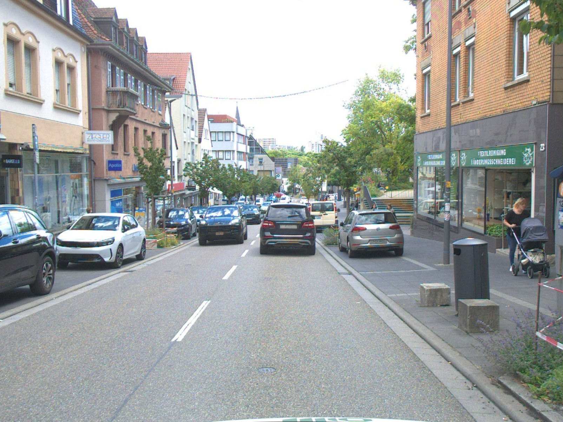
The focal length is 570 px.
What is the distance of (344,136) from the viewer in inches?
2691

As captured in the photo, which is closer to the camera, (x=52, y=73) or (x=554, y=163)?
(x=554, y=163)

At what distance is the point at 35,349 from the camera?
6693 mm

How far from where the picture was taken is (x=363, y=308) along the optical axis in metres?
9.15

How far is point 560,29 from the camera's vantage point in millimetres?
3668

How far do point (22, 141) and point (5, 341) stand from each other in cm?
1452

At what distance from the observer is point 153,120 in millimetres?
41018

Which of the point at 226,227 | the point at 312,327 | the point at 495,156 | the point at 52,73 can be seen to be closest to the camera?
the point at 312,327

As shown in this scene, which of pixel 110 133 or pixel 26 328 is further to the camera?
pixel 110 133

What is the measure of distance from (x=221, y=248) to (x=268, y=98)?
8079mm

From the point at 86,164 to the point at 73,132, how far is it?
2.27 meters

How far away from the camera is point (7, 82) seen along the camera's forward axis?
19.1 metres

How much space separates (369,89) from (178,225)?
46737mm

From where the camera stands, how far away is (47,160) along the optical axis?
23137 millimetres

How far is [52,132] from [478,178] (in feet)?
53.9

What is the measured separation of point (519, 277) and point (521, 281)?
35.1 inches

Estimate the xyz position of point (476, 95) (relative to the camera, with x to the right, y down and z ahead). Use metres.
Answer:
(6.53, -3.69, 18.78)

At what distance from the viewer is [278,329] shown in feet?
24.6

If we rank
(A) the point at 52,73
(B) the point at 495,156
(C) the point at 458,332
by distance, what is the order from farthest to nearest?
1. (A) the point at 52,73
2. (B) the point at 495,156
3. (C) the point at 458,332

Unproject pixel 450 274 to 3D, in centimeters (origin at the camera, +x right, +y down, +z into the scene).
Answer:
(394, 140, 1310)

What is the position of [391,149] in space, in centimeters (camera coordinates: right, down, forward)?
(1260, -675, 6468)

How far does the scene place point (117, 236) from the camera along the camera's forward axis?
15.8 m

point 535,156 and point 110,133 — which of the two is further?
point 110,133
